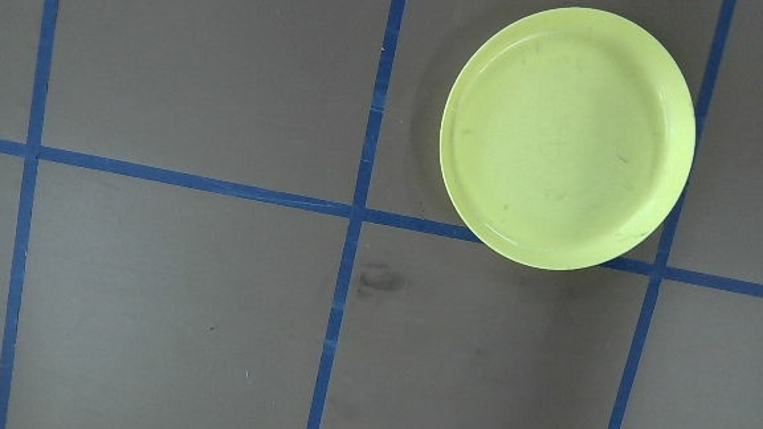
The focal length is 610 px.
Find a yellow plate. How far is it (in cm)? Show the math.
Location: (567, 133)
Endpoints: (474, 231), (660, 45)
Size in pixels = √((660 − 474)² + (231 − 45)²) = 263 px
Physical size ≈ 18.3 cm
Distance from the camera = focal length × physical size ÷ size in pixels = 610 × 18.3 ÷ 263 = 42.4 cm
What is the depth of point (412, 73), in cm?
44.7
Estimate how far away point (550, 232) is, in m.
0.463
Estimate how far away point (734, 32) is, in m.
0.446
